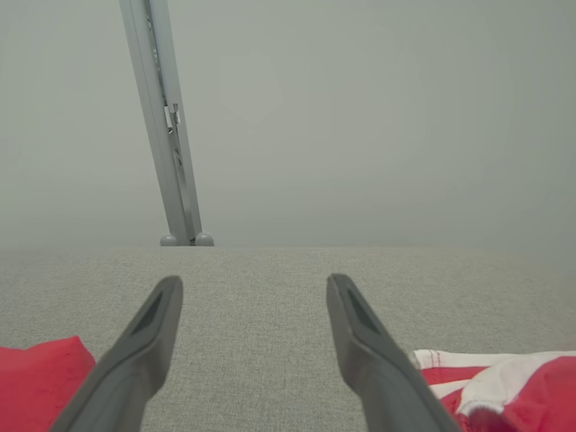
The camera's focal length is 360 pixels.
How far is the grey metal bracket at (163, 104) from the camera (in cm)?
66.7
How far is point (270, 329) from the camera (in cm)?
30.4
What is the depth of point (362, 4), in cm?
52.8
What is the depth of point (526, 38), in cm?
50.8
